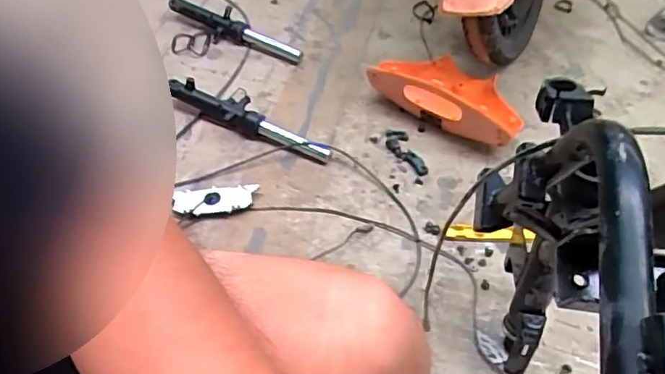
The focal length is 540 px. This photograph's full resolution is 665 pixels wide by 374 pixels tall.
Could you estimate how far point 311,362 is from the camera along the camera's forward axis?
0.912 ft

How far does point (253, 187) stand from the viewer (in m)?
0.87

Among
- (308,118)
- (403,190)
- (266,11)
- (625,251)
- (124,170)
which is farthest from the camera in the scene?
(266,11)

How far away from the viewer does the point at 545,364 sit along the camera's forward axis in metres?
0.72

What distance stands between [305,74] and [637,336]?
0.87 meters

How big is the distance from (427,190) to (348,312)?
62.6 centimetres

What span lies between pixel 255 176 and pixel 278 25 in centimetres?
34.3

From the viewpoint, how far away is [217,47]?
107.5 centimetres

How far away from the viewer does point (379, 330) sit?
28.6 cm

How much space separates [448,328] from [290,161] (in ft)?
1.23

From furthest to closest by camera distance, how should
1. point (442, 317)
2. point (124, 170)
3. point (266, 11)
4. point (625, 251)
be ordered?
point (266, 11) → point (442, 317) → point (124, 170) → point (625, 251)

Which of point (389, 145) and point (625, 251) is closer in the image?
point (625, 251)

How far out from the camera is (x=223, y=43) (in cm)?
106.5

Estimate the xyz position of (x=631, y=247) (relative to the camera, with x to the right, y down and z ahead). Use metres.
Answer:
(0.115, 0.024, 0.212)

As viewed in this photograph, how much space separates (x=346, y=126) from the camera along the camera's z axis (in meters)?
0.95

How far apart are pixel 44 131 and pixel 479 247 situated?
27.09 inches

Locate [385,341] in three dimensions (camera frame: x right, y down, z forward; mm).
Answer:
(28, 82, 286)

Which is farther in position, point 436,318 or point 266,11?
point 266,11

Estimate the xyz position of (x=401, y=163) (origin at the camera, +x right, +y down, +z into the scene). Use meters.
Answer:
(0.117, -0.040, 0.921)

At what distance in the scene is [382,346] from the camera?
0.935ft

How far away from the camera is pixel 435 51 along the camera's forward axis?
1084 mm

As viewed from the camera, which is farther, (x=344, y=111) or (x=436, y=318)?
(x=344, y=111)

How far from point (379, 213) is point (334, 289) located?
577mm
